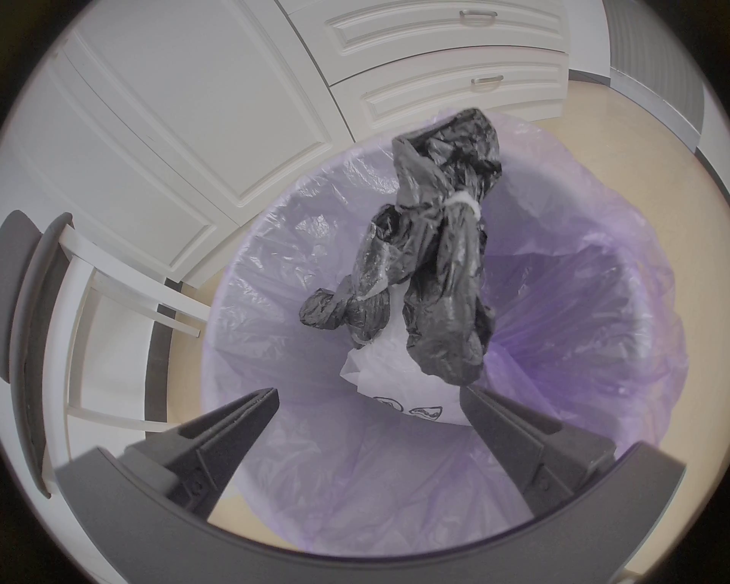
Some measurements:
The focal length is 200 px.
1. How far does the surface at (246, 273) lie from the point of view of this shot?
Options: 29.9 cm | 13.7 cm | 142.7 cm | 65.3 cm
13.7 cm
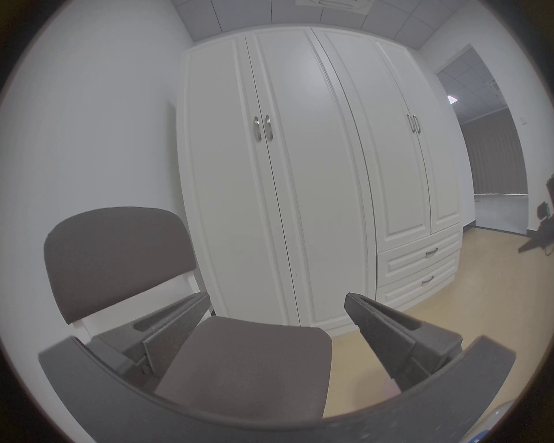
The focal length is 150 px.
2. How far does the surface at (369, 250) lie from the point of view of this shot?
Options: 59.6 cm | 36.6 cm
59.6 cm
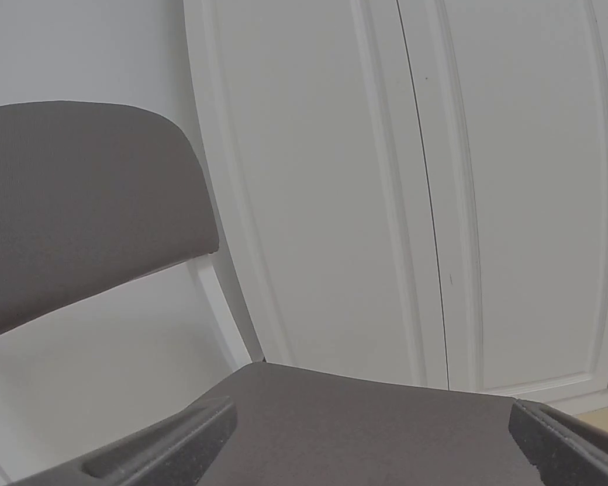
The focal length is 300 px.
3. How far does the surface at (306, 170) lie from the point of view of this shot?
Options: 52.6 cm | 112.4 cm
52.6 cm
